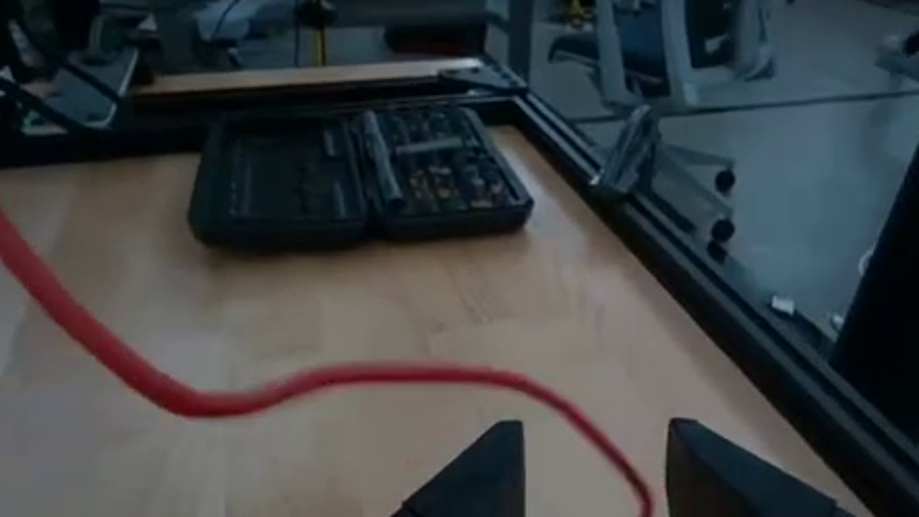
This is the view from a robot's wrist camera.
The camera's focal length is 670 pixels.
[INFO] the dark tray at (280, 195) ahead of fingertips along the tool axis: 30.2cm
[INFO] the dark tray at (280, 195) L/R of the fingertips: Left
